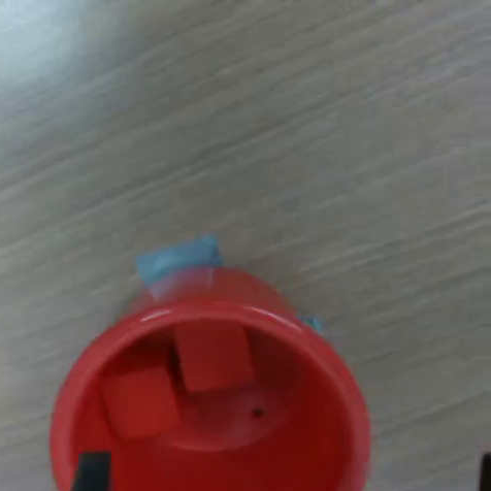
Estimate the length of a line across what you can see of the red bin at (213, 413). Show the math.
Actual size: about 8.5 cm
Opposite edges: (65, 381), (354, 381)
Apparent size = 354 - 65 = 289 px
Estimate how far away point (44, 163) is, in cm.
24.8
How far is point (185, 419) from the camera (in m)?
0.261
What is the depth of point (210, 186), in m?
0.246
